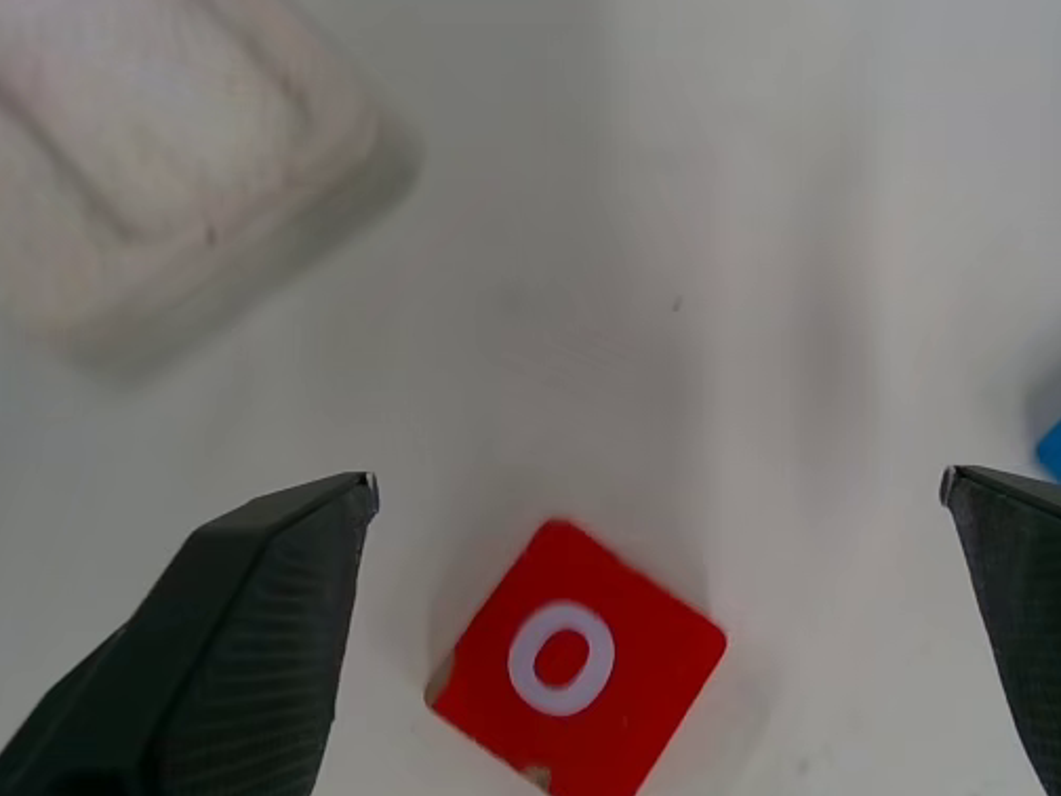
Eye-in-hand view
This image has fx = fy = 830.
Measured across, the red block at (582, 662) comes to 3.2 centimetres.
